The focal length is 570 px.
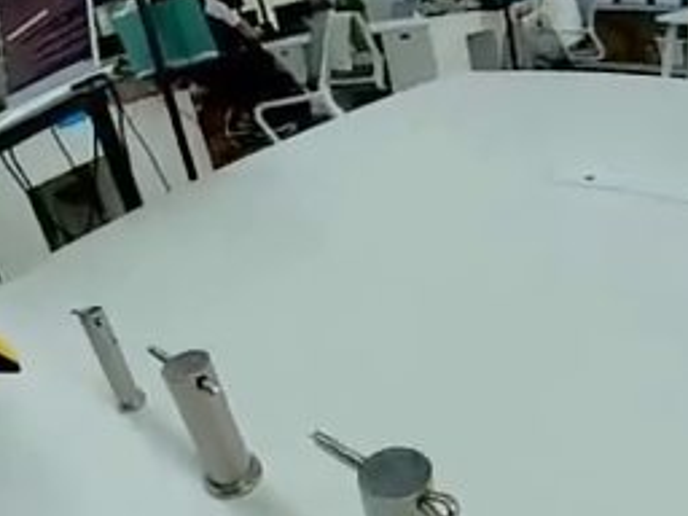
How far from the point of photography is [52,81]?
738mm

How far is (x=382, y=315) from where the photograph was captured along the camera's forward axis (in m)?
0.338

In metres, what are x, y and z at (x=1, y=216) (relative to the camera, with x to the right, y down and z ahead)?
(-1.164, -0.170, 1.707)

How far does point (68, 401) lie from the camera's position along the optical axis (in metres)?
0.312

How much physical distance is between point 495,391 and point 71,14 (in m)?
0.715

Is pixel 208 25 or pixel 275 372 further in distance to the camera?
pixel 208 25

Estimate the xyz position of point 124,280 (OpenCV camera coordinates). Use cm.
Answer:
(-18.9, 1.8, 46.9)

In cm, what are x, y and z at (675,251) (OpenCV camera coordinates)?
(22.7, -1.0, 34.1)

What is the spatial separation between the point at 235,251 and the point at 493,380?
274 mm

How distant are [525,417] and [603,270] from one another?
146mm

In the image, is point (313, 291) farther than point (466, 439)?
Yes

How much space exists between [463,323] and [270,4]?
614.4 centimetres

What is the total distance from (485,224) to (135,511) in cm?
31.9

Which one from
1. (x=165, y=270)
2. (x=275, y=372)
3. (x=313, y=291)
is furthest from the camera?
(x=165, y=270)

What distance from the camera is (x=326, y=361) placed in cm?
30.6

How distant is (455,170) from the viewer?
0.559m

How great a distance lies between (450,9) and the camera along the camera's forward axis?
4205mm

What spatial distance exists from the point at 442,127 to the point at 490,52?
3.360 m

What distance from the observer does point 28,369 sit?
361 millimetres

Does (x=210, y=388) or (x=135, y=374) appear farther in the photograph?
(x=135, y=374)

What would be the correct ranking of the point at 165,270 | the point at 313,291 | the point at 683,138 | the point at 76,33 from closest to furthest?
the point at 313,291
the point at 165,270
the point at 683,138
the point at 76,33

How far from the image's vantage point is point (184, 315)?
38.8cm

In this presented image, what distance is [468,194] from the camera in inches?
19.33
